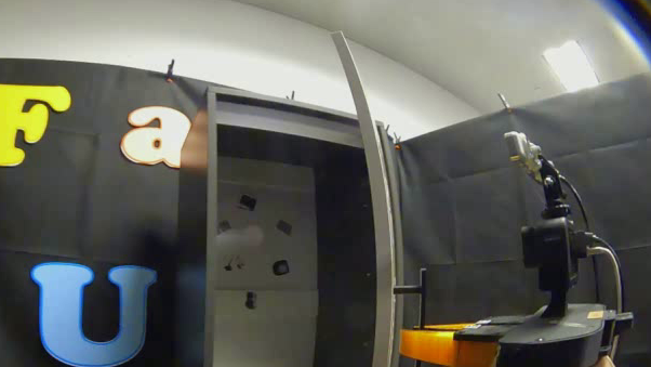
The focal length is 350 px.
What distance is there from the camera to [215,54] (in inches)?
53.22

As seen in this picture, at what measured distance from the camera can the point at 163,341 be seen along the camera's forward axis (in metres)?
0.736

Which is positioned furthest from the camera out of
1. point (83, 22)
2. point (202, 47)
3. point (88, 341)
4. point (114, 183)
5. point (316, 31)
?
point (316, 31)

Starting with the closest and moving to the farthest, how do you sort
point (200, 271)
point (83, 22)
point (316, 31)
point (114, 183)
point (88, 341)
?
point (200, 271)
point (88, 341)
point (114, 183)
point (83, 22)
point (316, 31)

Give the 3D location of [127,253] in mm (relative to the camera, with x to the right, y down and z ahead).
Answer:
(-505, 200, 762)

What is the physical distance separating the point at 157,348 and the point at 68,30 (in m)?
1.325

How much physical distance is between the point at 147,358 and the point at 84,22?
1.419 metres

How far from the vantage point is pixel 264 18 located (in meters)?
1.728

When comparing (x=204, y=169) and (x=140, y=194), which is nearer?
(x=204, y=169)

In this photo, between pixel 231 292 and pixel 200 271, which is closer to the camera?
pixel 200 271

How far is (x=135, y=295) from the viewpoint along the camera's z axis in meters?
0.736

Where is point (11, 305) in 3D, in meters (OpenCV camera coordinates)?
(-0.713, 0.309, 0.505)

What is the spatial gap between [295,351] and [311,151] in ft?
1.921

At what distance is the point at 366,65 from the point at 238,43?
92.9cm

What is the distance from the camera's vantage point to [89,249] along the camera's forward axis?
0.700 meters

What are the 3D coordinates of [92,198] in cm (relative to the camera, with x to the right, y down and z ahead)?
(-59.7, 2.6, 75.1)

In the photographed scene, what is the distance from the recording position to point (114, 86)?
93.3 centimetres

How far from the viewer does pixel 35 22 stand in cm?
87.3

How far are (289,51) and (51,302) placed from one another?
1625 millimetres

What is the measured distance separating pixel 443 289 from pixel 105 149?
1.287m

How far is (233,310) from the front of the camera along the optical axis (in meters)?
0.768

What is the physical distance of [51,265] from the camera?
614 millimetres

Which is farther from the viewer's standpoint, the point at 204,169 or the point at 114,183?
the point at 114,183
